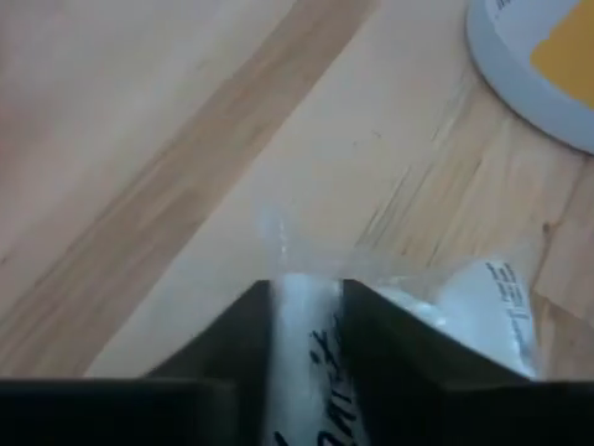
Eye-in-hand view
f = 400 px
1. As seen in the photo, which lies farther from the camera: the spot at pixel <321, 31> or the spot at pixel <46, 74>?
the spot at pixel <321, 31>
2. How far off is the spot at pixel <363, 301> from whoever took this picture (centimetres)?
9.0 cm
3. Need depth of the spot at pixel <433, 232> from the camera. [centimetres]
13.3 cm
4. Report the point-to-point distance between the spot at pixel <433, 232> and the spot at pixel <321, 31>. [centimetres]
8.8 cm
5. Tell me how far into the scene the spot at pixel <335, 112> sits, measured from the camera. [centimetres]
14.4 cm
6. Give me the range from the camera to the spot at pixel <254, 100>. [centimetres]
14.2 cm
